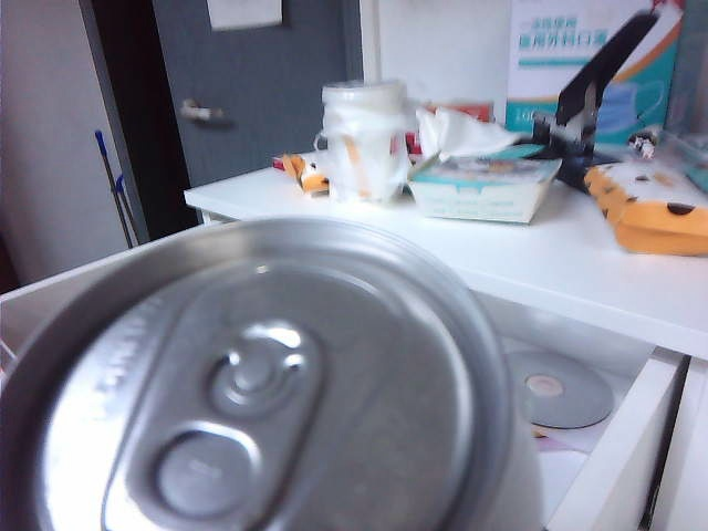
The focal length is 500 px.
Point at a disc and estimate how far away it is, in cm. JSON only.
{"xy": [559, 391], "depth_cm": 47.4}
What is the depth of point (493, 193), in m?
0.457
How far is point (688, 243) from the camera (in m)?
0.378
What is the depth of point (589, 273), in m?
0.374
